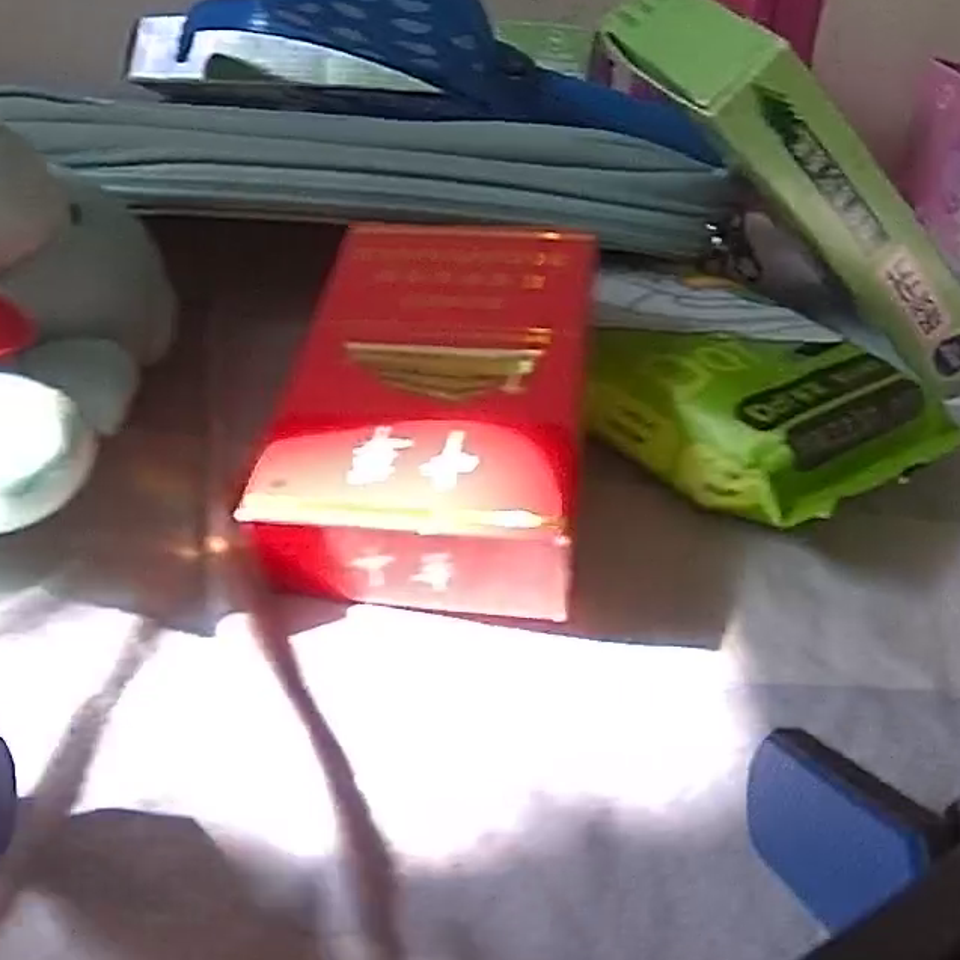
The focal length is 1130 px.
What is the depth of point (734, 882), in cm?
15.8
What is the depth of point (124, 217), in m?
0.218
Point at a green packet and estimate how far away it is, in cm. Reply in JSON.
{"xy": [770, 407], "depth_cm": 22.1}
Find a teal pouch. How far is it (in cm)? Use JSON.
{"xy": [409, 168], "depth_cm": 27.8}
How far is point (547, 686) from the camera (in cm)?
19.2
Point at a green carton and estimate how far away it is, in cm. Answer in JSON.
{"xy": [799, 183], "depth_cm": 24.4}
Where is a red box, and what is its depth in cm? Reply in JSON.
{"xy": [433, 424], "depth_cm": 19.3}
